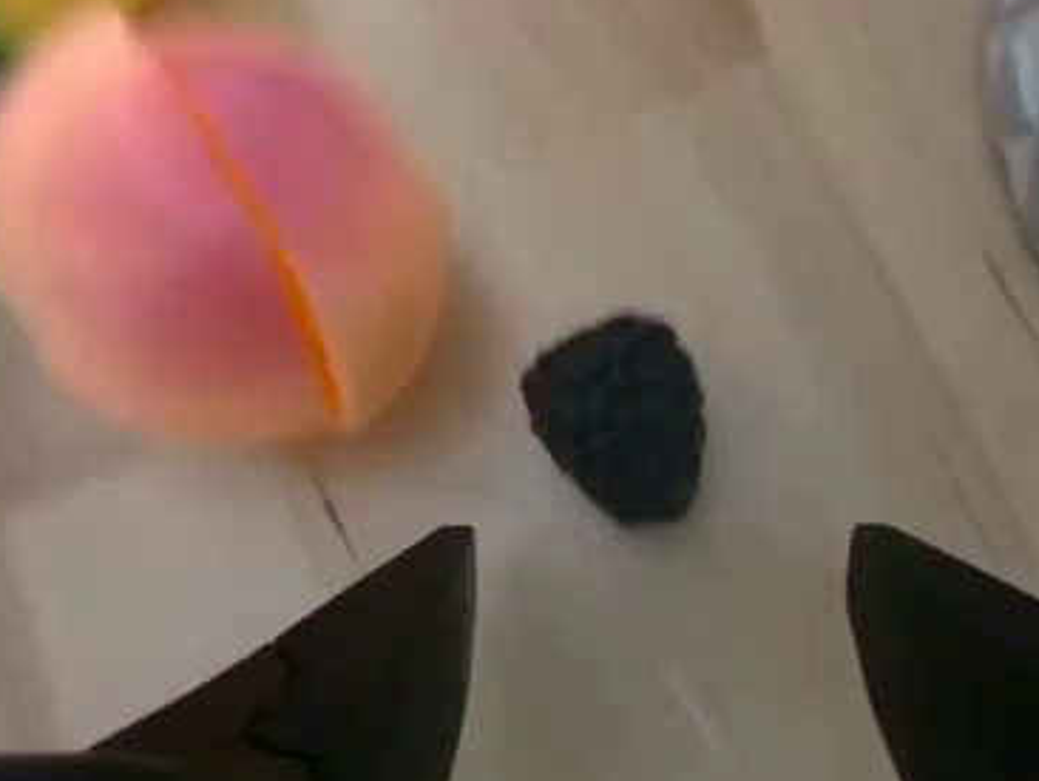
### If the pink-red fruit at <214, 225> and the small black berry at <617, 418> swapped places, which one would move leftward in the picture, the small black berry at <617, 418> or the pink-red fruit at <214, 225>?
The small black berry

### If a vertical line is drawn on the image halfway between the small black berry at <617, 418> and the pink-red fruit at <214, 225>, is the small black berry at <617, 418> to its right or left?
Right

